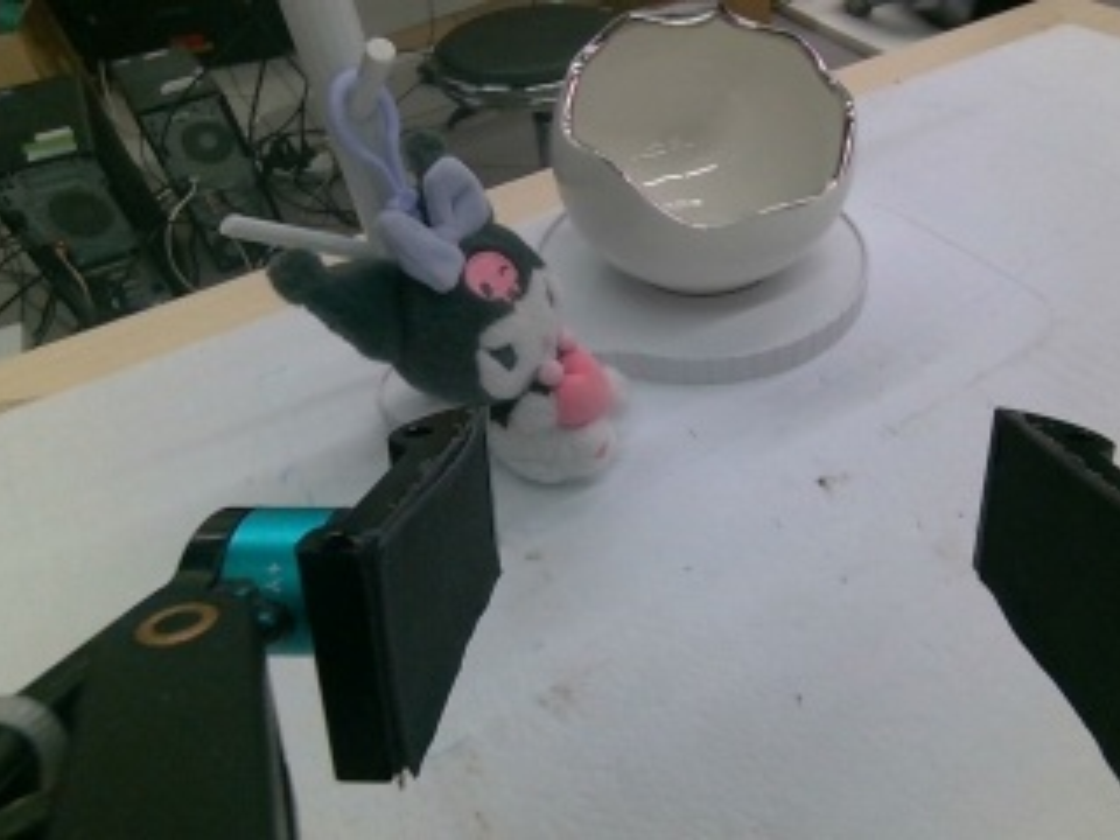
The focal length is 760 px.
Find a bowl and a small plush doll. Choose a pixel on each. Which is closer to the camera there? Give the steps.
Bowl: at (705, 127), depth ≈ 38.7 cm
Small plush doll: at (439, 309), depth ≈ 23.8 cm
Compare the depths: 23.8 < 38.7
Closer to the camera: small plush doll
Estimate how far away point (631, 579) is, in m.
0.269
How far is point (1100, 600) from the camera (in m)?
0.081
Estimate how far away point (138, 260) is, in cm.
130.4
